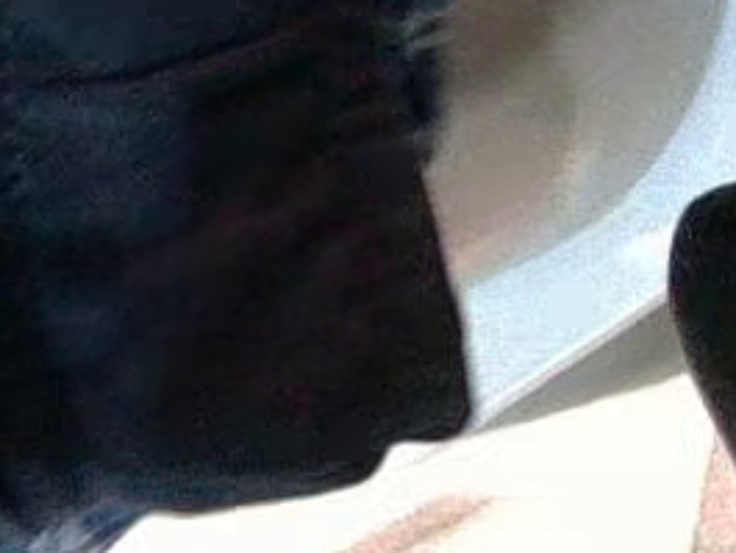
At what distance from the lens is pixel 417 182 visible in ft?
0.318

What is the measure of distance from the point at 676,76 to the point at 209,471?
33.1cm

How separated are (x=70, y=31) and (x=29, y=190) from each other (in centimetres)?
1.3

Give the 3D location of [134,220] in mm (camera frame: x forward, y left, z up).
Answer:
(84, 18, 4)

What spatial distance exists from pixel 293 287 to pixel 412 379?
1.4 cm

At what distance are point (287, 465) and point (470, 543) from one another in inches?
27.69

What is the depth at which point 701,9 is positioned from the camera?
15.16 inches

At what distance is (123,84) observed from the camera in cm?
8.0

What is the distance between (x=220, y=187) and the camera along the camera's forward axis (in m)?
0.086

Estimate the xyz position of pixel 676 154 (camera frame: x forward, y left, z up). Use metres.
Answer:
(0.398, -0.106, 0.043)

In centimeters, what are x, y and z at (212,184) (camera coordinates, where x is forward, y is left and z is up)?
(8.6, 1.2, 0.7)

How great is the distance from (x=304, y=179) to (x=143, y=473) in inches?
1.08

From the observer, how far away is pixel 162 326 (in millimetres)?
87

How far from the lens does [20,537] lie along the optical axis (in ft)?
0.319

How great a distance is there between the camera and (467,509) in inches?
30.48

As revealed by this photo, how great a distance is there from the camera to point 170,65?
82mm

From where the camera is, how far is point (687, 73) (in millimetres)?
390
